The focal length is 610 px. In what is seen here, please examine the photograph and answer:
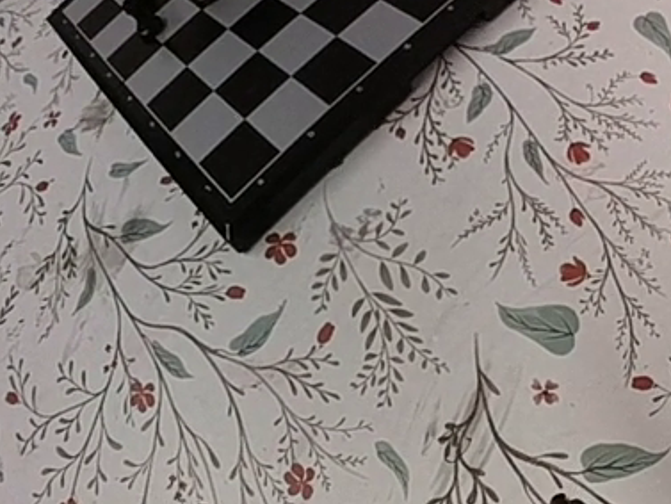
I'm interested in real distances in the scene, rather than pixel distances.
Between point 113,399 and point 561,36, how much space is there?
283mm

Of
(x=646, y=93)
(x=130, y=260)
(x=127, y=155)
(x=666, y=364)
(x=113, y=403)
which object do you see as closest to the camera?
(x=666, y=364)

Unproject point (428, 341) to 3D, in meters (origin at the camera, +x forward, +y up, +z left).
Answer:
(0.238, -0.036, -0.037)

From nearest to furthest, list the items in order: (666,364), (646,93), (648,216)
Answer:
(666,364)
(648,216)
(646,93)

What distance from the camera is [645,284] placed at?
0.714 feet

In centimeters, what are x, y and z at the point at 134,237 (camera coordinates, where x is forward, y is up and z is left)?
(30.9, 0.7, 10.6)

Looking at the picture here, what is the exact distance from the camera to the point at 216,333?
0.887 feet

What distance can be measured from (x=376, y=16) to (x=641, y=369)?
21.1 cm

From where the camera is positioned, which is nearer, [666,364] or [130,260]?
[666,364]

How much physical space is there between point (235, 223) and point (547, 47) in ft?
0.567

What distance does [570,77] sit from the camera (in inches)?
10.36

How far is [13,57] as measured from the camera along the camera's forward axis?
1.412 ft

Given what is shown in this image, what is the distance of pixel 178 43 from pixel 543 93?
0.209 meters

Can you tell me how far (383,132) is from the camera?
11.19 inches

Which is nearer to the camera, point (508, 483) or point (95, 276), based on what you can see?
point (508, 483)

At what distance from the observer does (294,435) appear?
0.790ft

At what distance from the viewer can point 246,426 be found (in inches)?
9.80

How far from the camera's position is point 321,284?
26.3cm

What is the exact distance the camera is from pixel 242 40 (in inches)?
12.55

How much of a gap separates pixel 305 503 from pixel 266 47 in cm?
22.5

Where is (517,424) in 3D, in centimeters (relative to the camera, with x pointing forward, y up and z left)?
(21.4, -6.5, -6.7)

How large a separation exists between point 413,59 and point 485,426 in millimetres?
169

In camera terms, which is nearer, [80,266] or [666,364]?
[666,364]
